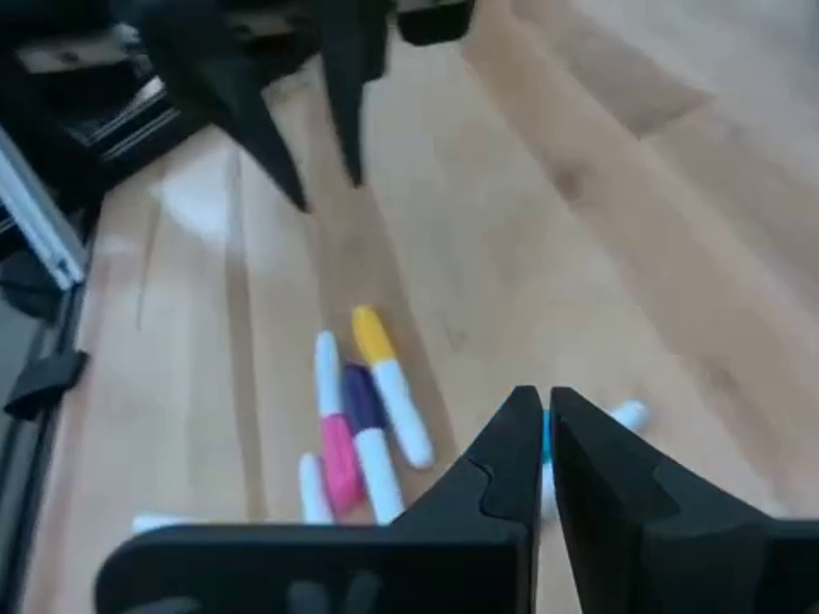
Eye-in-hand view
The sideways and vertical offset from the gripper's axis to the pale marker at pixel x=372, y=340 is 6 cm left and 4 cm down.
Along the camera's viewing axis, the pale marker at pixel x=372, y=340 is 25 cm out.
